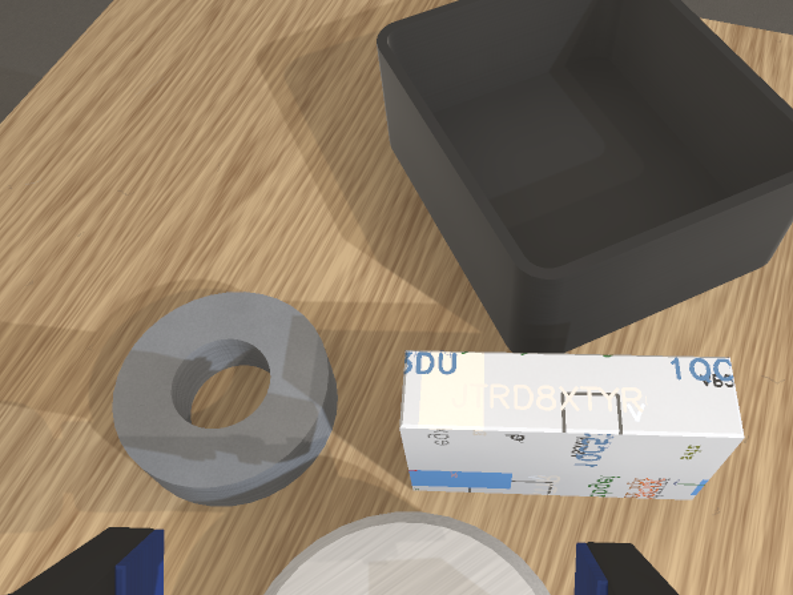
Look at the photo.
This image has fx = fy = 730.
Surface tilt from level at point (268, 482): 90°
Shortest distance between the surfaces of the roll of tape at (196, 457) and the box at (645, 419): 28mm
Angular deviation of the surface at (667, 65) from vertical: 0°
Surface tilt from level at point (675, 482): 90°
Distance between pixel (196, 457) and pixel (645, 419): 132mm
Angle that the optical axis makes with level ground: 57°
